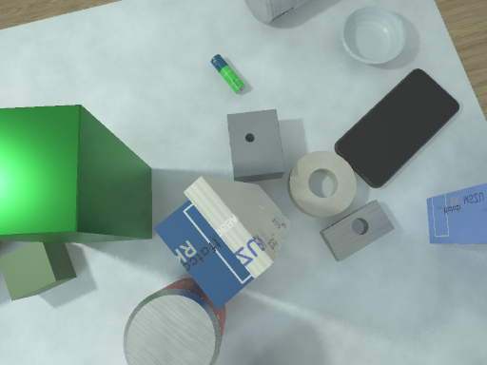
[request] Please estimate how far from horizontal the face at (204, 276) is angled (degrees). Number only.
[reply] 0
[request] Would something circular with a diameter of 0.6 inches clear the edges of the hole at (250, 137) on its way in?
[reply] No.
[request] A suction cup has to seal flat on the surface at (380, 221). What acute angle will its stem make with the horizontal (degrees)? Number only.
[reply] 90
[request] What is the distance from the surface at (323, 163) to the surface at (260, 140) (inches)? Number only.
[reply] 3.0
